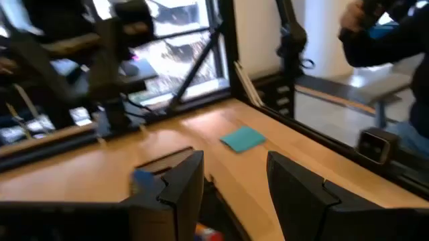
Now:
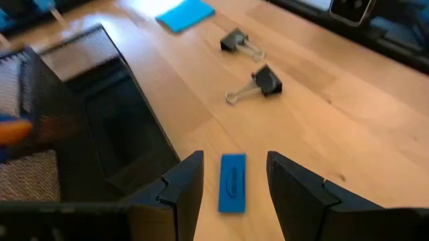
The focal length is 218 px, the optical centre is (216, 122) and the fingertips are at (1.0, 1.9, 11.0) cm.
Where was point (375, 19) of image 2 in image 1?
[393, 161]
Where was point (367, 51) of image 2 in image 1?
[389, 182]
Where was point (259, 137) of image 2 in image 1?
out of view
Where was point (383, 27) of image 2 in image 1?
[401, 168]
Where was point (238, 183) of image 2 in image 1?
out of view
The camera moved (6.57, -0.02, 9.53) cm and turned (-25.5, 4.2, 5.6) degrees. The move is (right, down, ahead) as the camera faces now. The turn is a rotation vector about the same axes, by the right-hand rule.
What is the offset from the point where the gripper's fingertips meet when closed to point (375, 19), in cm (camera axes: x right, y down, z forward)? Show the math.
Same point in image 1: (393, 161)
Lens distortion: small, but the point shifts too little to triangulate reliably
Depth ≈ 24.5 cm
Right of the camera ≈ 18.1 cm
Down from the camera ≈ -11.8 cm
Offset = (right, down, depth) − fingertips = (18.1, -11.8, 24.5) − (1.0, 1.9, 11.0) = (17.1, -13.7, 13.5) cm
Between the fingers? no
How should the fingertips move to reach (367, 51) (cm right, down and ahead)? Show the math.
Same point in image 1: (389, 182)
Lens distortion: small, but the point shifts too little to triangulate reliably
Depth ≈ 23.1 cm
Right of the camera ≈ 16.3 cm
Down from the camera ≈ -7.7 cm
Offset = (right, down, depth) − fingertips = (16.3, -7.7, 23.1) − (1.0, 1.9, 11.0) = (15.3, -9.6, 12.1) cm
Between the fingers? no
